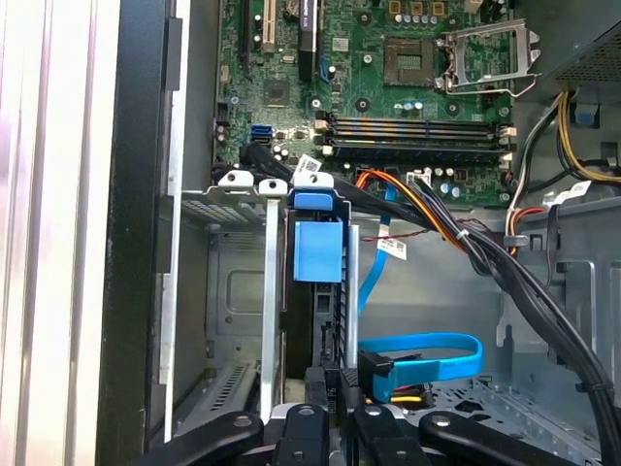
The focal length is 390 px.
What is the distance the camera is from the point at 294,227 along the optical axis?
0.569ft

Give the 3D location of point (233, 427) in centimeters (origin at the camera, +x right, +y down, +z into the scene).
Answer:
(-2.0, 5.0, 10.2)

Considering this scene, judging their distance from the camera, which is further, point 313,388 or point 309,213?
point 309,213

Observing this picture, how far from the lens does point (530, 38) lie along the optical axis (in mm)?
298

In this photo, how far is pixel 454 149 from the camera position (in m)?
0.285

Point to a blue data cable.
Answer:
(448, 368)

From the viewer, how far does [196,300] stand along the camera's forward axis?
283mm

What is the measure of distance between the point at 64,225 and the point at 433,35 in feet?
1.152

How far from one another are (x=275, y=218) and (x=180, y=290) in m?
0.104

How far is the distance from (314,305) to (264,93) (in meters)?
0.210

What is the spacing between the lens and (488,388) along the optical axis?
0.287m

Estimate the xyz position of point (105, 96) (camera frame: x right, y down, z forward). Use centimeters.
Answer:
(-17.7, -12.4, 33.2)

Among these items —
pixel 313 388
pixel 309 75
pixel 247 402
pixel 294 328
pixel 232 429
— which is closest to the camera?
pixel 232 429

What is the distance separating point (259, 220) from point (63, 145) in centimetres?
19.0

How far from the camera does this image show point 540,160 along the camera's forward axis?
32.5 cm

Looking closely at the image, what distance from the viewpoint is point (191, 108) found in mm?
232

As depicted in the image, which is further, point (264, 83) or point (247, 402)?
point (264, 83)

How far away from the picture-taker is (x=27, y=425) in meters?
0.312
